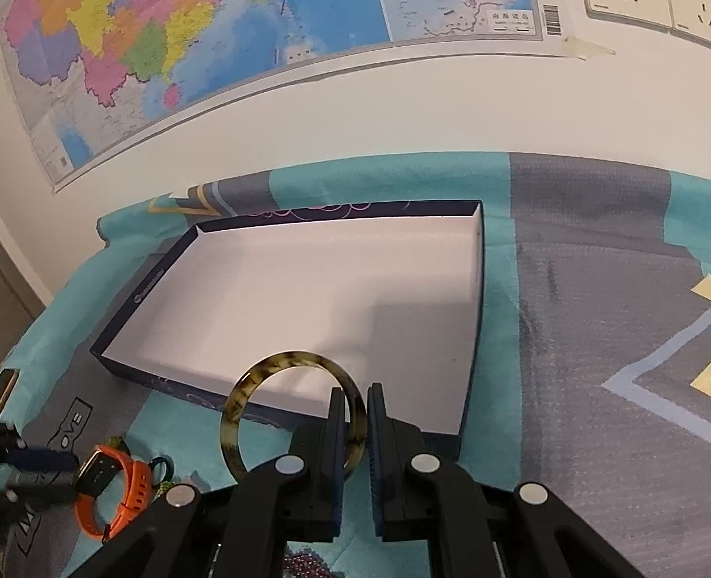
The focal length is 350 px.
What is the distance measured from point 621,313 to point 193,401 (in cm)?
28.8

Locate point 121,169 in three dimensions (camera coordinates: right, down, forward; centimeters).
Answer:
(-38.7, -20.5, 46.1)

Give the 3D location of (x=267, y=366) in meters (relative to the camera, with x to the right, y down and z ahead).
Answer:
(-0.036, 0.031, 0.135)

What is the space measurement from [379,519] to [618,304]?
0.691 ft

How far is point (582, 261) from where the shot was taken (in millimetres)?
217

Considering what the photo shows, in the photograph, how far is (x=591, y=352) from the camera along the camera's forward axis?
0.17 metres

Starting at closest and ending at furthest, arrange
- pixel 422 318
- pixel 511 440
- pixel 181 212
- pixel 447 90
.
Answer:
pixel 511 440
pixel 422 318
pixel 447 90
pixel 181 212

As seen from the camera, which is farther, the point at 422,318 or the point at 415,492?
the point at 422,318

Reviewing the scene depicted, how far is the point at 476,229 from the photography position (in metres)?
0.26

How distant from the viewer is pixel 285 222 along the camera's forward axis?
32.1 cm

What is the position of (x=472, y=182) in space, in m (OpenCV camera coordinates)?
(0.108, -0.101, 0.303)

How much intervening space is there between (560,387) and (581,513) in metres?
0.07

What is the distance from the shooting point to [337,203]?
0.36 m

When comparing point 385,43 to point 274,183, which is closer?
point 385,43

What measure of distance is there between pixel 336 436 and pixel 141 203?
550 millimetres

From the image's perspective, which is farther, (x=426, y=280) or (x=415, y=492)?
(x=426, y=280)

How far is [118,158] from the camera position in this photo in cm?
44.7

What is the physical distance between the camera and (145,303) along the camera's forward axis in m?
0.29

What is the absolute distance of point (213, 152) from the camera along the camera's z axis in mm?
394

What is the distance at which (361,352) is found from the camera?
0.21 meters

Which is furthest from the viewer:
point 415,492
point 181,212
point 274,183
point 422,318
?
point 181,212

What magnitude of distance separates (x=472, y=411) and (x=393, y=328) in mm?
75

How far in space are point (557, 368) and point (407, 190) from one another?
22.3 centimetres
